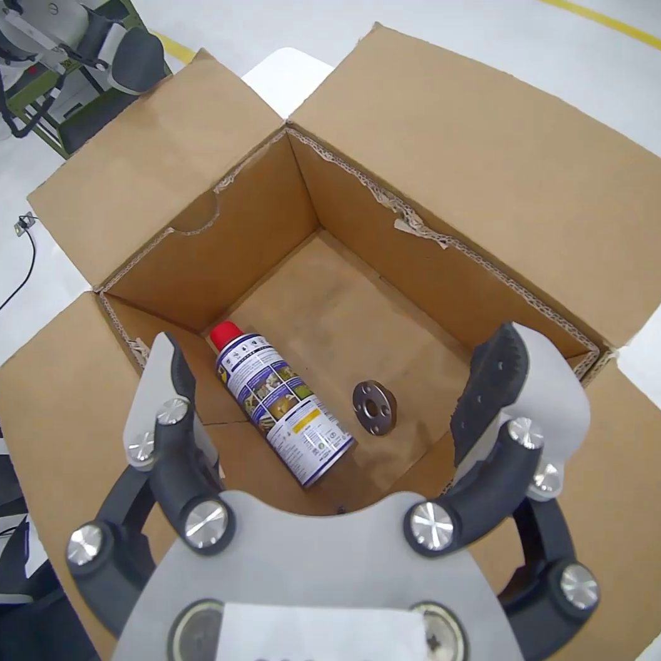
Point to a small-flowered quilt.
I don't see any small-flowered quilt in this image.
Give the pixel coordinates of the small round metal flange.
x=374, y=408
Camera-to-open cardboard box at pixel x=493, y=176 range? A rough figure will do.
21 cm
